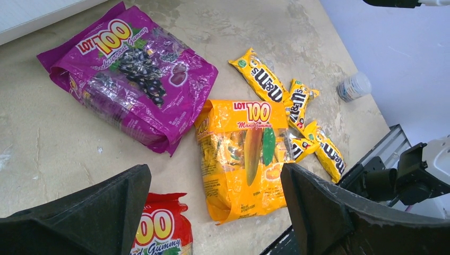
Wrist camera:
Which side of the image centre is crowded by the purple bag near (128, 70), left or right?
Left

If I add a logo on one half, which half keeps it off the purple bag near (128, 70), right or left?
Right

